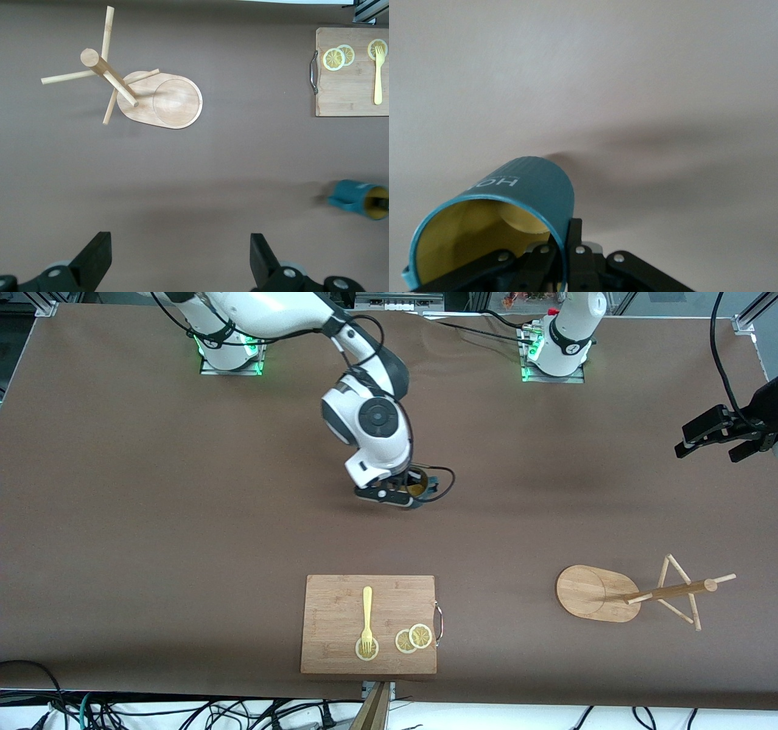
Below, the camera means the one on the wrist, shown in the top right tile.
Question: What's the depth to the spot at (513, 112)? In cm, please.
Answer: 25.8 centimeters.

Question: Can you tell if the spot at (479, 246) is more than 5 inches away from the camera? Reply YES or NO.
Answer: YES.

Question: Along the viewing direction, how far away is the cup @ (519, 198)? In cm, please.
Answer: 11.9 centimeters.

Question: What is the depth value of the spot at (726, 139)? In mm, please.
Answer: 246 millimeters.

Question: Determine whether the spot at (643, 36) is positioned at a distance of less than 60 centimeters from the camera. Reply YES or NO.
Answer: YES.

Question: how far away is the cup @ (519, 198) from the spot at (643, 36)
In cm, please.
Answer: 19.9 centimeters.

